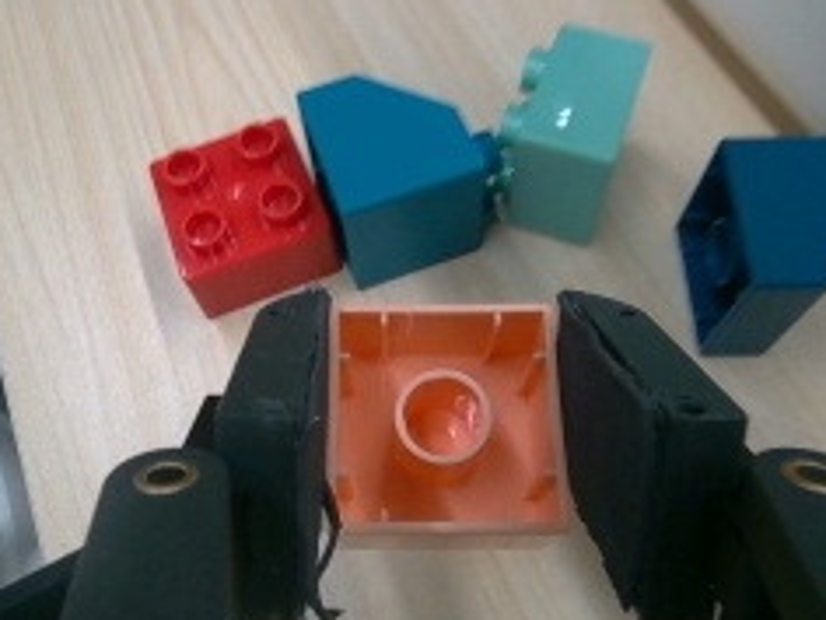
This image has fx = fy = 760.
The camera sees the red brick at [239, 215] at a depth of 15.6 centimeters.
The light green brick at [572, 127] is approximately 2.2 centimeters in width.
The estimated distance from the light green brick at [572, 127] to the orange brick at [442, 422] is 6.8 centimeters.
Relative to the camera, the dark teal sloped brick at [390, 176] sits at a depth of 14.2 centimeters.
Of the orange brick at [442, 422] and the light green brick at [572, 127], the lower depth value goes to the orange brick.
